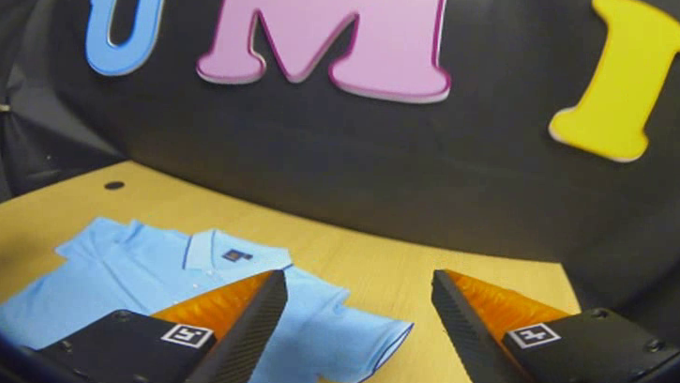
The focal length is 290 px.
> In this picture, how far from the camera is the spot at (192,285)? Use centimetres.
35.2
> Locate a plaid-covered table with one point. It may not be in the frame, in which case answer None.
None
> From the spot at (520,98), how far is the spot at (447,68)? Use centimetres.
11.2
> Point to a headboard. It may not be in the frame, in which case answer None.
None
